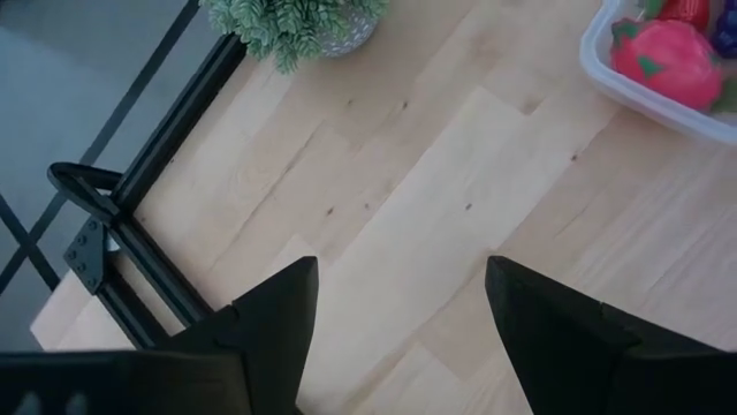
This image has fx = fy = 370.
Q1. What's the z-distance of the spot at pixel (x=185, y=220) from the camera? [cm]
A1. 37.1 cm

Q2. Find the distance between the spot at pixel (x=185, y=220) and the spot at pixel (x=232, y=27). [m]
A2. 0.201 m

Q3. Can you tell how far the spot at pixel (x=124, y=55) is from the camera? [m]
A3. 1.569 m

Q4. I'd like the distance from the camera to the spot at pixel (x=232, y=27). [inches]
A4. 9.9 in

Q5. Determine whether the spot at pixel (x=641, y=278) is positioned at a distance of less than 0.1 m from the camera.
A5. No

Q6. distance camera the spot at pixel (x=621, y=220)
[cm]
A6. 26.4 cm

